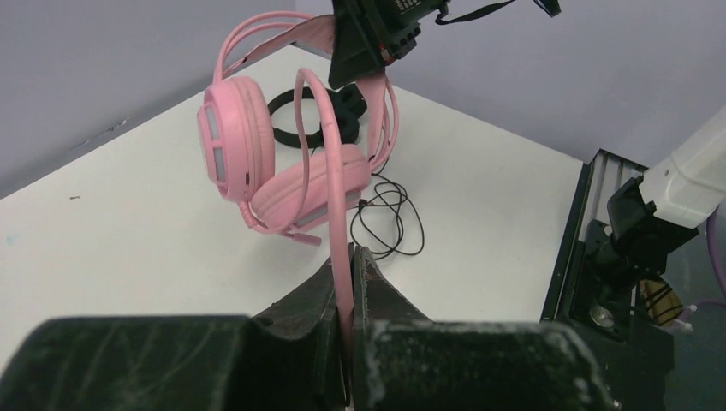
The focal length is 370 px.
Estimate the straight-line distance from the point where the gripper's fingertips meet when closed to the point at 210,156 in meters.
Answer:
0.20

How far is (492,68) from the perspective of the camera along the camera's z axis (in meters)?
0.72

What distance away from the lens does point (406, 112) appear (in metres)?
0.74

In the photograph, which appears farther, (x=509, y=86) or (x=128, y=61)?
(x=509, y=86)

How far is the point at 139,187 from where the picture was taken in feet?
1.78

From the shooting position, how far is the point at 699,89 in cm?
58.2

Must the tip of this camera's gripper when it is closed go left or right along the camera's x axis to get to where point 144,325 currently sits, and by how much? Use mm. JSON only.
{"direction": "left", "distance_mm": 16}

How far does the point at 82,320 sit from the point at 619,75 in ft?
2.56

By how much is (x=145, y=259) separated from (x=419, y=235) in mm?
362

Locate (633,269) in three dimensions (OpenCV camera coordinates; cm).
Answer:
(33.1, 7.4, 45.8)

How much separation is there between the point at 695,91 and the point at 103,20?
91.0 cm

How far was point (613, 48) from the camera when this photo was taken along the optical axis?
23.79 inches

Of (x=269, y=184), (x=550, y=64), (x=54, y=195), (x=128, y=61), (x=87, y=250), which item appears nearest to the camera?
(x=269, y=184)

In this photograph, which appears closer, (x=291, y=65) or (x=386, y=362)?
(x=386, y=362)

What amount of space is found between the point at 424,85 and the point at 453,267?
0.47 metres

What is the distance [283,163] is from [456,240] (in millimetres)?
299

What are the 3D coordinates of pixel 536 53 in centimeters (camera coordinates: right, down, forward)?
(30.5, -28.4, 66.9)

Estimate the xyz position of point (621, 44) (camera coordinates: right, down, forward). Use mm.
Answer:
(411, -269, 596)

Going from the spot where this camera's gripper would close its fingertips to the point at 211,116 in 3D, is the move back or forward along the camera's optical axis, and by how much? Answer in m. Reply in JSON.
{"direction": "forward", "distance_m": 0.141}

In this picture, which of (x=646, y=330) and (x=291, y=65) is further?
(x=291, y=65)

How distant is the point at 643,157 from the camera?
0.69 meters

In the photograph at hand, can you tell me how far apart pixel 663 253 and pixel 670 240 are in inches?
0.76

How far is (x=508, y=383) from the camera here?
3.1 cm

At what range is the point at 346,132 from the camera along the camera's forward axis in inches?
24.82

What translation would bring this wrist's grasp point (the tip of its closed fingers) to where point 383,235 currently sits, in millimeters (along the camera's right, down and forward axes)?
(26, 21, 381)

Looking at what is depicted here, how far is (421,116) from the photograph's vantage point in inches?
29.18

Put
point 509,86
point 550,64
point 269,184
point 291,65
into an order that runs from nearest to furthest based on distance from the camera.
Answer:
point 269,184, point 550,64, point 509,86, point 291,65
